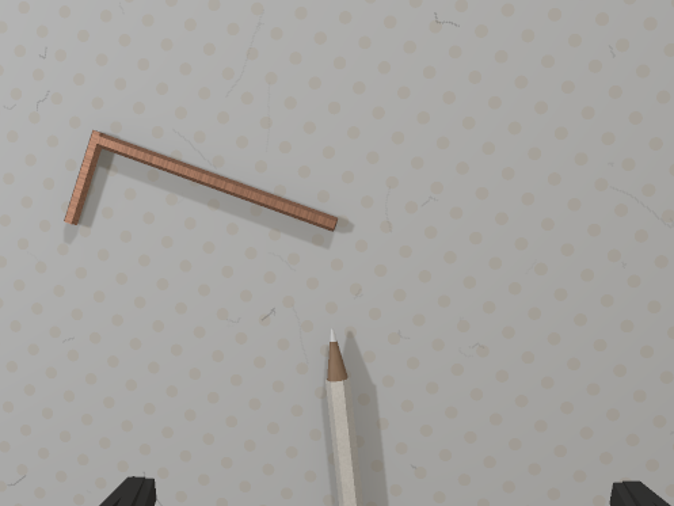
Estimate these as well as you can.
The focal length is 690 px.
Find the distance between the pencil at (346, 460) and the camera. Measure in cm.
22.5
Give me the range from the camera to the hex key at (185, 172). Measure in cm.
22.5
Report the depth value at pixel (640, 261). Measure in cm.
22.0
